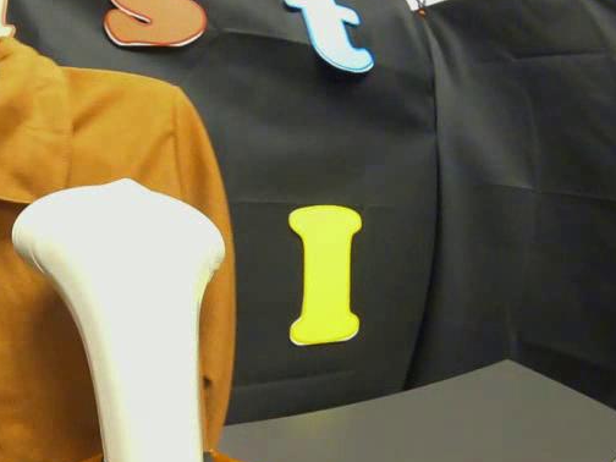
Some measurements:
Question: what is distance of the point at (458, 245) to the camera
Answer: 102.5 centimeters.

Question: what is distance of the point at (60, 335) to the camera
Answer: 20.6 centimeters.

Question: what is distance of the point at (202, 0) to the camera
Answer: 71.8 centimeters.

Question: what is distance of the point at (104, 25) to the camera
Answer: 61.4 centimeters.

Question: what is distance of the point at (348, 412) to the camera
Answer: 43.1 centimeters.

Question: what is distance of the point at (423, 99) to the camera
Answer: 103.3 centimeters.

